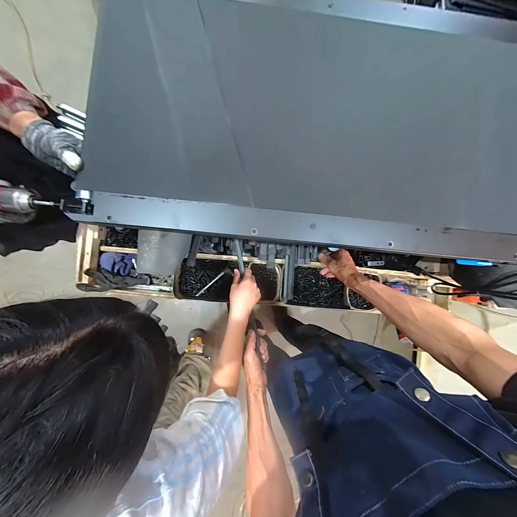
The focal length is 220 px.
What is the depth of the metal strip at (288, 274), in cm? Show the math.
Edges: (290, 246), (286, 303)
Real span ~ 16.8 cm
Apparent span = sqrt((290 - 286)**2 + (303 - 246)**2) = 57 px
Distance = focal length * real span / apparent span = 220 * 16.8 / 57 = 64.8 cm
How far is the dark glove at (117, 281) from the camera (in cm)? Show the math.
Edges: (77, 283), (150, 283)
Real span ~ 23.1 cm
Apparent span = 150 - 77 = 73 px
Distance = focal length * real span / apparent span = 220 * 23.1 / 73 = 69.6 cm
